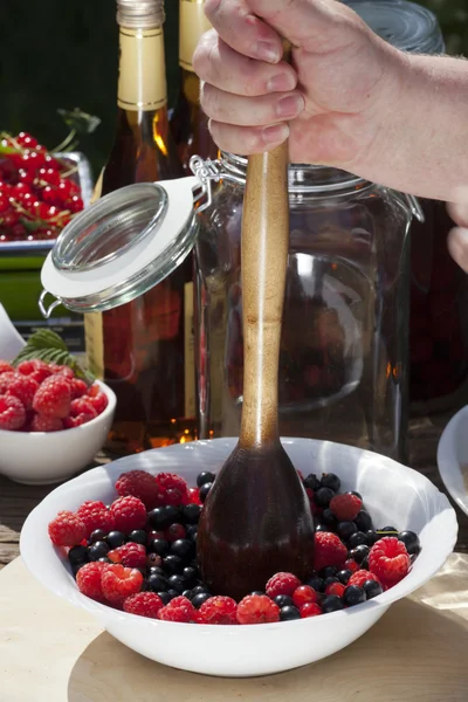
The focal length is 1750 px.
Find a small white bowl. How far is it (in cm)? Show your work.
Position in the image: (266, 639)
Edges: (38, 579), (455, 537)
Size in the image = √((455 − 38)² + (579 − 537)²) = 419 px
True size ≈ 19.9 cm
Depth = focal length × true size ÷ size in the image = 1750 × 19.9 ÷ 419 = 83.1 cm
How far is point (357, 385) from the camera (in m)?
1.009
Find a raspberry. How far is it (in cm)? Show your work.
Position in the image: (389, 561)
Edges: (387, 536), (391, 586)
Size in the image = √((391 − 387)² + (586 − 536)²) = 50 px
True size ≈ 2.4 cm
Depth = focal length × true size ÷ size in the image = 1750 × 2.4 ÷ 50 = 84.0 cm
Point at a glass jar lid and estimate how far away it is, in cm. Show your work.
Position in the image: (122, 246)
Edges: (40, 303), (199, 186)
Size in the image = √((199 − 40)² + (303 − 186)²) = 197 px
True size ≈ 10.1 cm
Depth = focal length × true size ÷ size in the image = 1750 × 10.1 ÷ 197 = 89.7 cm
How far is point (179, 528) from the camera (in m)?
0.883
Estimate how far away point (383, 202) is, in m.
0.996
